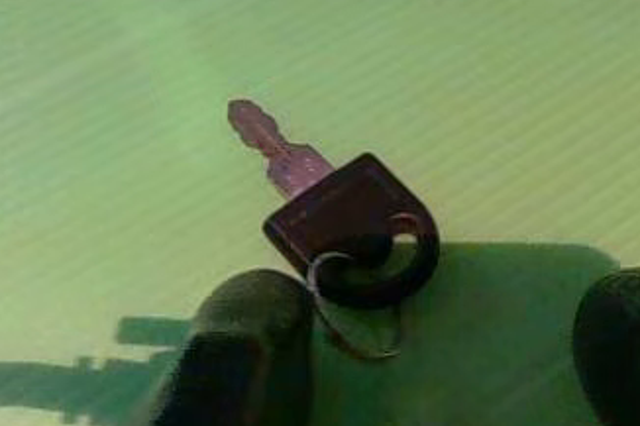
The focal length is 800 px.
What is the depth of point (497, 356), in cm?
10.8
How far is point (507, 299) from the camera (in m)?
0.11
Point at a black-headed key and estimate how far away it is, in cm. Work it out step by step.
Location: (342, 220)
Edges: (275, 244), (366, 153)
Size in the image = sqrt((366 - 275)^2 + (244 - 153)^2) = 129 px
Real size ≈ 2.0 cm
Distance = focal length * real size / size in the image = 800 * 2.0 / 129 = 12.4 cm
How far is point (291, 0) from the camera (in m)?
0.14
